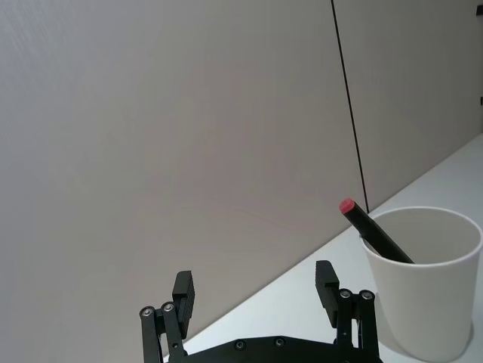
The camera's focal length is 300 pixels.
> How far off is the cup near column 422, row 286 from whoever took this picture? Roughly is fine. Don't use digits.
nine inches
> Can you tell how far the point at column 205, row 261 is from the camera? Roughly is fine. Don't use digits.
fourteen inches
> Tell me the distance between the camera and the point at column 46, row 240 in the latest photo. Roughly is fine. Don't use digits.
eleven inches
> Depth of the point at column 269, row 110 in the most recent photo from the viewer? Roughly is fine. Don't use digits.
fifteen inches
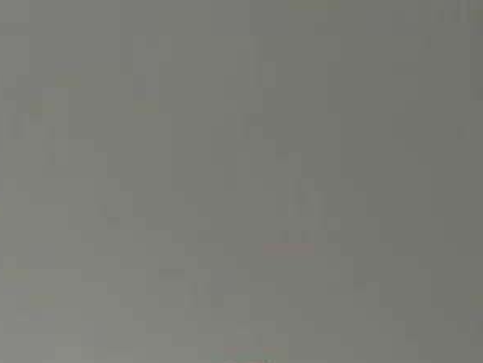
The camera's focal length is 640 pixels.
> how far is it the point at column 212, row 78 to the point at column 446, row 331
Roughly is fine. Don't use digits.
six inches
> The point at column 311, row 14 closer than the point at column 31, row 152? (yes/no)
yes
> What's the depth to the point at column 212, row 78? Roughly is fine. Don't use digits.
eleven inches
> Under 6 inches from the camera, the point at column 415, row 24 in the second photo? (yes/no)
no
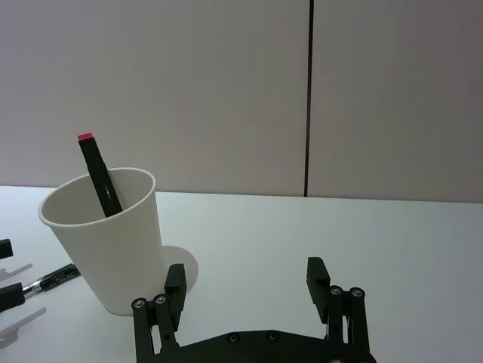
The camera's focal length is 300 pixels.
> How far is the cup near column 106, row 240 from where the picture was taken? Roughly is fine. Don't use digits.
nine inches
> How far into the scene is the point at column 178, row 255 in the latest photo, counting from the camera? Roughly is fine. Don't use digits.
fourteen inches
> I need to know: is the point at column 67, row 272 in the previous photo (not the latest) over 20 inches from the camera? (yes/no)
no
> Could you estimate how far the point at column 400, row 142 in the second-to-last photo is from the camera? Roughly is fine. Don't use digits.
eleven inches
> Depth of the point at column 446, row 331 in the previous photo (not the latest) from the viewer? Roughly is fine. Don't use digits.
twelve inches
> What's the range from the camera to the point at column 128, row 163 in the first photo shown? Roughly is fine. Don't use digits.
twelve inches
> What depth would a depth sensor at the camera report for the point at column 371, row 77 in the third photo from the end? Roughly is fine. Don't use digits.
eighteen inches
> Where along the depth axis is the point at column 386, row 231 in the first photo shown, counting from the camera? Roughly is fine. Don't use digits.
eleven inches
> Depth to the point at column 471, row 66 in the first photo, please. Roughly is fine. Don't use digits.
twenty-five inches
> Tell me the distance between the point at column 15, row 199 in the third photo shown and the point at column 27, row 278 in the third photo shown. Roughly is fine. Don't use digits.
eight inches
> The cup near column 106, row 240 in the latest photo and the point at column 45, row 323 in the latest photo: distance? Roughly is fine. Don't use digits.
five inches
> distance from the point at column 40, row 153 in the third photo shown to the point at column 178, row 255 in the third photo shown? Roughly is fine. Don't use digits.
twelve inches
